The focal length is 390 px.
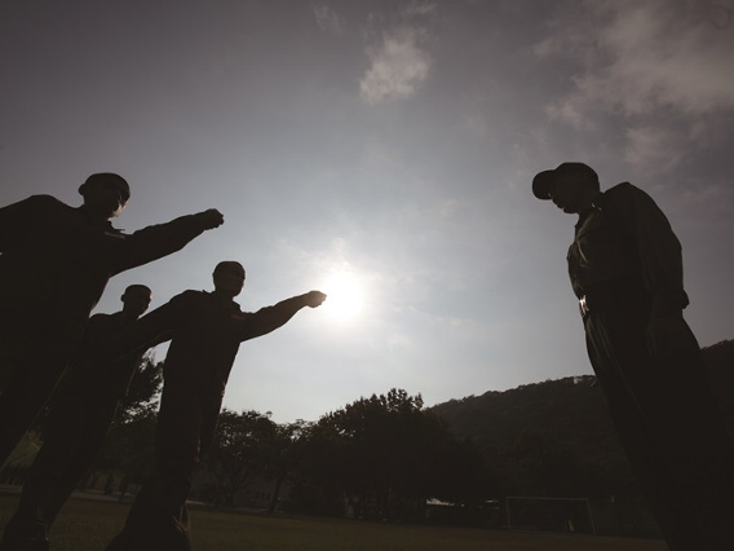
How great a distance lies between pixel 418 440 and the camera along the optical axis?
159 feet

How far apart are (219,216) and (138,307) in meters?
2.78

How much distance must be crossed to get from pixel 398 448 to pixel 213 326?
159 ft

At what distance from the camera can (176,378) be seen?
3.31 metres

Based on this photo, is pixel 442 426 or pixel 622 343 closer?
pixel 622 343

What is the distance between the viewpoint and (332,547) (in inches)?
313

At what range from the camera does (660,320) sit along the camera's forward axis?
6.57ft

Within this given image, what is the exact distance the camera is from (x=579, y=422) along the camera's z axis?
67.8 m

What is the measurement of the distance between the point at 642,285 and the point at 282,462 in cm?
6046

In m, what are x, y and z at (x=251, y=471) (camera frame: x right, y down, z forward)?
(-16.58, 28.17, 56.78)

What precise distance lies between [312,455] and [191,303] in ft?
169

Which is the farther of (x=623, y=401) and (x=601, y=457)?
(x=601, y=457)

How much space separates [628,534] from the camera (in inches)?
1551

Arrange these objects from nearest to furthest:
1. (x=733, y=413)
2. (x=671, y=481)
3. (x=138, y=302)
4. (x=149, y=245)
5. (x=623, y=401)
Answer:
(x=671, y=481), (x=623, y=401), (x=149, y=245), (x=138, y=302), (x=733, y=413)

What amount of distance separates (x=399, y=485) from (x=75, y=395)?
48.0 meters

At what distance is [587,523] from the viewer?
44.2 m

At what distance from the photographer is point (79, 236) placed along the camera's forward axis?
9.62 ft

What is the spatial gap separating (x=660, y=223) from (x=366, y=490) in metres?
52.7

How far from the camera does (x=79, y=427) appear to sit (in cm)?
427

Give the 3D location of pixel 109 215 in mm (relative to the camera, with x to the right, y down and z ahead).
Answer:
(-2206, -514, 3409)

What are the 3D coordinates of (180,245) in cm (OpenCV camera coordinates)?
(-153, -25, 326)

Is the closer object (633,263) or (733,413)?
(633,263)

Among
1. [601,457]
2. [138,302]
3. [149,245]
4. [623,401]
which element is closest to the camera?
[623,401]
